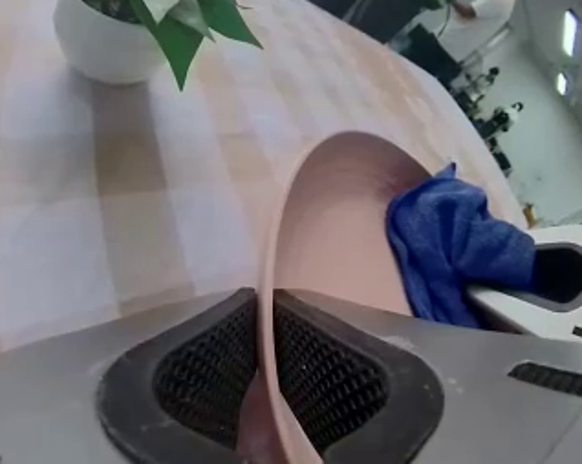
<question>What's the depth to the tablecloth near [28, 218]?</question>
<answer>It's roughly 0.074 m from the lens.</answer>
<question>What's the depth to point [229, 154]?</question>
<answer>It's roughly 0.144 m from the lens.</answer>
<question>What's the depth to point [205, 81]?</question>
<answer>It's roughly 0.151 m from the lens.</answer>
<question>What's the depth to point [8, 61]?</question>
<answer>It's roughly 0.072 m from the lens.</answer>
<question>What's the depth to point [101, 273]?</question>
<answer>It's roughly 0.088 m from the lens.</answer>
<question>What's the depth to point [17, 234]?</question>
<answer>It's roughly 0.070 m from the lens.</answer>
